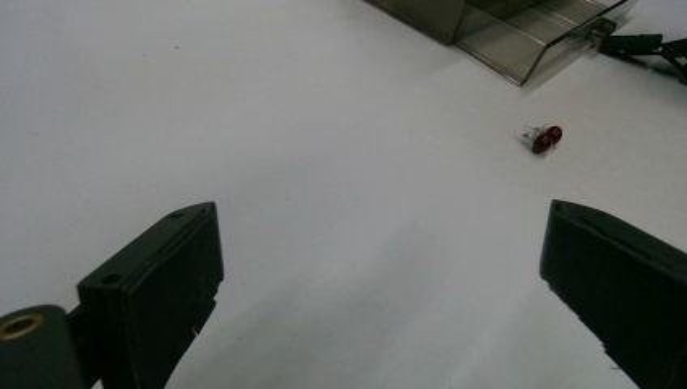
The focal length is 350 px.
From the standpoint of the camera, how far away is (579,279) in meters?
0.079

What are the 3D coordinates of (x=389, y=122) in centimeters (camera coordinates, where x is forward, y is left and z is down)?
(20.2, -2.6, -4.2)

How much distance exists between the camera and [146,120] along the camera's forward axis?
182 millimetres

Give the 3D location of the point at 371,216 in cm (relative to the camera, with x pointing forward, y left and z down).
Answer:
(15.8, -1.2, 1.0)

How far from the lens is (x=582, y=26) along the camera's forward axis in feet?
0.829

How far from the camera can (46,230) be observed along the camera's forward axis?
13.6 cm

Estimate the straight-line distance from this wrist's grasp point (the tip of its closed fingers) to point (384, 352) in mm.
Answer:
48

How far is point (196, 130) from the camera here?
0.594 ft

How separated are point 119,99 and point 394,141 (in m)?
0.152

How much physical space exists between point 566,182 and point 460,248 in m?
0.082

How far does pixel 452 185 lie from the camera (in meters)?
0.176

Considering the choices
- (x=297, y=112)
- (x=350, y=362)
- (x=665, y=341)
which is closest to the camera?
(x=665, y=341)

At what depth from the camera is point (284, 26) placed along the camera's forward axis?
0.261 metres

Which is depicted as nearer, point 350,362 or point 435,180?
point 350,362

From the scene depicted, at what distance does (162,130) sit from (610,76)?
317mm

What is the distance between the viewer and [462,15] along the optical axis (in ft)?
0.815

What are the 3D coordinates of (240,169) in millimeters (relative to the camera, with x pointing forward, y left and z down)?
(167, 49, -12)

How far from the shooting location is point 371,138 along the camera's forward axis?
0.192m

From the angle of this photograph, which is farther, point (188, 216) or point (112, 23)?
point (112, 23)

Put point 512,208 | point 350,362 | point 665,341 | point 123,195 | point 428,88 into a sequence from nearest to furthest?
point 665,341
point 350,362
point 123,195
point 512,208
point 428,88

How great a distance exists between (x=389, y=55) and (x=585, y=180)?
148 millimetres

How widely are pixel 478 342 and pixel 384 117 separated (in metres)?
0.128

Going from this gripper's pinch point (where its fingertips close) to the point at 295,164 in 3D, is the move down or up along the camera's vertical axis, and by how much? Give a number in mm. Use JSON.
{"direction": "up", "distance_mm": 22}

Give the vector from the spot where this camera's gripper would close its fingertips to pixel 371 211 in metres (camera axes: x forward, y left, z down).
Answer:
(0.046, -0.003, 0.000)

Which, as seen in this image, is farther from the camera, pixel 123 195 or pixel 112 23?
pixel 112 23

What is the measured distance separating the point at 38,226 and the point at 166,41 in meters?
0.148

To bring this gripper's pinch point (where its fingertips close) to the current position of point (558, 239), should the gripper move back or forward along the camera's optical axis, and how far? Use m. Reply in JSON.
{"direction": "back", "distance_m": 0.029}
